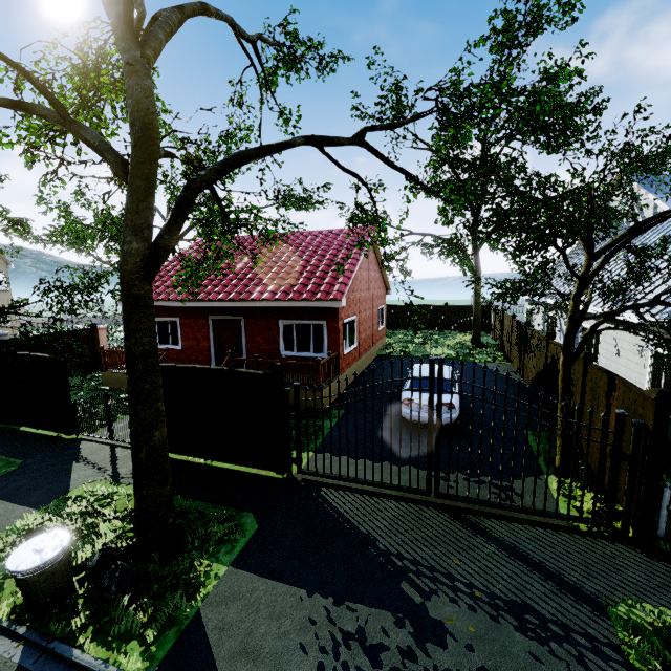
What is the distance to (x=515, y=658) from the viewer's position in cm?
400

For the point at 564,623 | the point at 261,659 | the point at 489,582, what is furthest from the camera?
the point at 489,582

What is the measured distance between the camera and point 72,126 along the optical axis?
5719mm

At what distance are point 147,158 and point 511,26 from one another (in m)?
12.8

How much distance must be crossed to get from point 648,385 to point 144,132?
12.5 metres

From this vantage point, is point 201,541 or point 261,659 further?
point 201,541

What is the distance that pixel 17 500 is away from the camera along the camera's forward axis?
7137 millimetres

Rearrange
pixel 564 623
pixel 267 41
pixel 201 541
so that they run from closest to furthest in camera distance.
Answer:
1. pixel 564 623
2. pixel 201 541
3. pixel 267 41

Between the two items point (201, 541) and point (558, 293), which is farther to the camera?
point (558, 293)

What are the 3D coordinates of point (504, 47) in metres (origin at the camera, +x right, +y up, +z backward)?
(5.81, 9.88, -11.52)

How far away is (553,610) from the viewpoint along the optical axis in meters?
4.55

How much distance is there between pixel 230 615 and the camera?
4.61 meters

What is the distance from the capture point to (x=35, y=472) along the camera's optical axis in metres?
8.17

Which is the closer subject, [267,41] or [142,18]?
[142,18]

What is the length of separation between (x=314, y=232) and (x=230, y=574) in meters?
15.1

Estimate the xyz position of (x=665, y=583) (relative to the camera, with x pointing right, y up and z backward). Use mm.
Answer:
(4822, -3626, -4906)

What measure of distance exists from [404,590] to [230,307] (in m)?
11.7

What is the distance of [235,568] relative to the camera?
533 centimetres

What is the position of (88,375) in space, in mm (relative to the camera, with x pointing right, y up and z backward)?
(-11626, -1901, -15797)

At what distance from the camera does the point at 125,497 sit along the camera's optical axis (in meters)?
7.11

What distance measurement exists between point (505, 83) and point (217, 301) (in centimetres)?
1123

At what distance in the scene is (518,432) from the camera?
376 inches

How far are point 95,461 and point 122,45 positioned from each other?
890cm
